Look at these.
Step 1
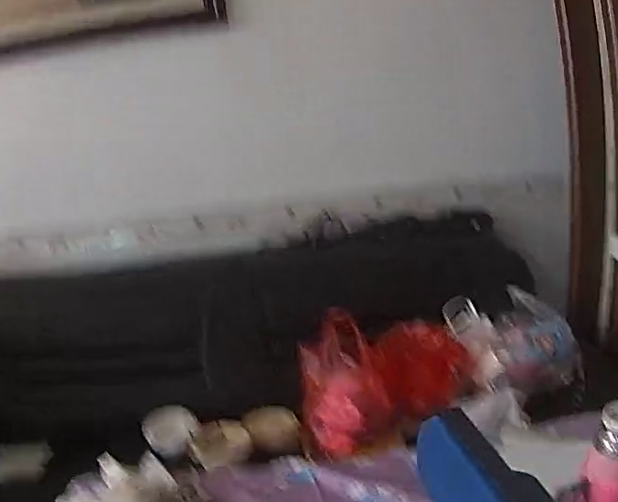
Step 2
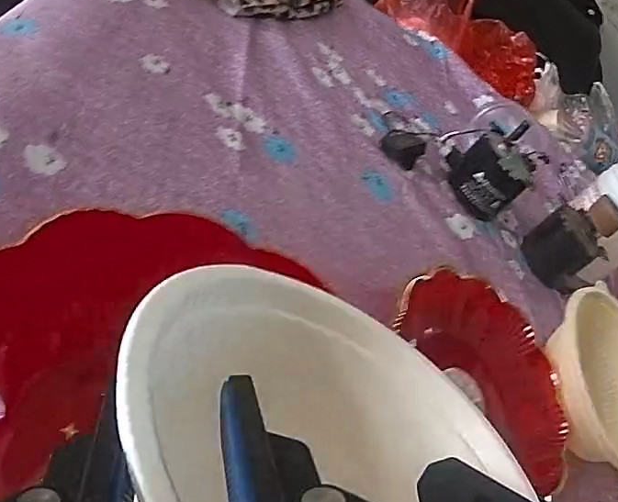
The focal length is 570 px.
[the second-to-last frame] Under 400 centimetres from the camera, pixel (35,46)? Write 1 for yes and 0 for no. 1
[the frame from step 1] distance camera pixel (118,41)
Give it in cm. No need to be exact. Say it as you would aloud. one hundred sixty-two centimetres
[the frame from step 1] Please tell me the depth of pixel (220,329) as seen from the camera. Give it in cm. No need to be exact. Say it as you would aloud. one hundred fifty-eight centimetres
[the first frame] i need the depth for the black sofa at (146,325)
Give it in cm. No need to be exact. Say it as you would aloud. one hundred fifty-seven centimetres
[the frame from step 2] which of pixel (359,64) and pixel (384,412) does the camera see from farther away pixel (359,64)
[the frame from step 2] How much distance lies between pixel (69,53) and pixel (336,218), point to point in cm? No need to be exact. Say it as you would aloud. twenty centimetres
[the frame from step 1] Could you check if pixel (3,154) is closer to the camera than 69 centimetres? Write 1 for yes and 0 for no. 0
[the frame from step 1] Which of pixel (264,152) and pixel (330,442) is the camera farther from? pixel (264,152)
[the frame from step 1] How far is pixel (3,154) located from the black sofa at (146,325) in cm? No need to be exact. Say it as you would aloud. seventy-five centimetres
